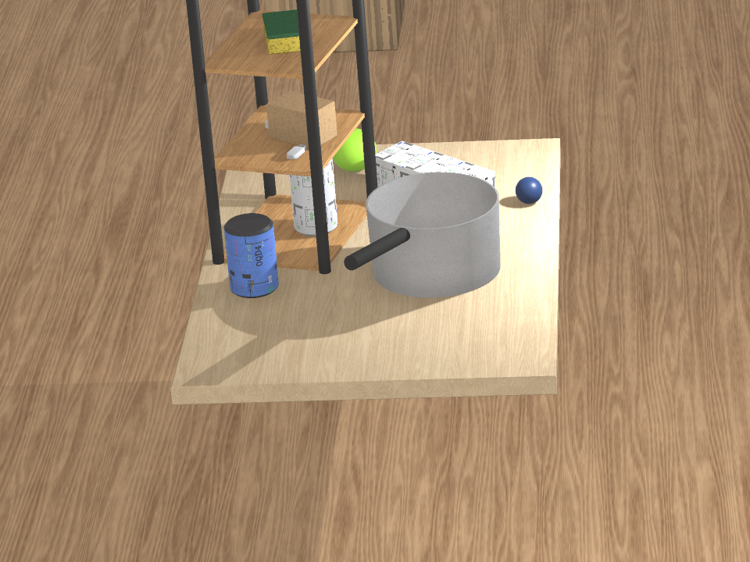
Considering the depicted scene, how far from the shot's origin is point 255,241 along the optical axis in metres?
4.376

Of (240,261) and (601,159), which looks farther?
(601,159)

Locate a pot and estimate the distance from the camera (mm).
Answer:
(432,235), 4333 mm

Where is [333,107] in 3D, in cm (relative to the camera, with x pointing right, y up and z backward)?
(-6.3, 26.6, -450.5)

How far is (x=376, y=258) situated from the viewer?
4.414 metres

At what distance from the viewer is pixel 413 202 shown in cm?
451.9

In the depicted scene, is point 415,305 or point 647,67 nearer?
point 415,305

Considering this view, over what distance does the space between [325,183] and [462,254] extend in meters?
0.298

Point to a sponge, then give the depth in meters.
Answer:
(281, 31), 4.418 meters

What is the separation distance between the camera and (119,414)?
5.772 m

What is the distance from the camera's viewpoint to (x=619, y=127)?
22.418 feet

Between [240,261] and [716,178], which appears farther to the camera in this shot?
[716,178]

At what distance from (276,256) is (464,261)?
326 mm

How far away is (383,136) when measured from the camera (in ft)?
22.569

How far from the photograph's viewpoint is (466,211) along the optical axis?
451.5 cm

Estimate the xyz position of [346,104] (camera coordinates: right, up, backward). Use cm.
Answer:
(-6.8, 42.2, -705.8)

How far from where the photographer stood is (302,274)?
4.482m

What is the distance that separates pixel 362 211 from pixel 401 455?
3.305 feet

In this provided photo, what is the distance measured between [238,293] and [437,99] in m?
2.691
